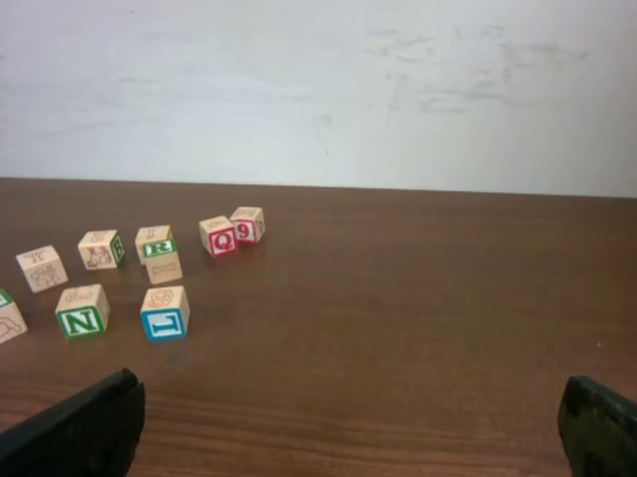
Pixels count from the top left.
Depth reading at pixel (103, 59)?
59.4 cm.
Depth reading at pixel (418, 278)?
42.6 cm.
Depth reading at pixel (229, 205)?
59.1 cm.
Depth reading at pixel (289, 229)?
52.4 cm.
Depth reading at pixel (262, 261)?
46.6 cm.
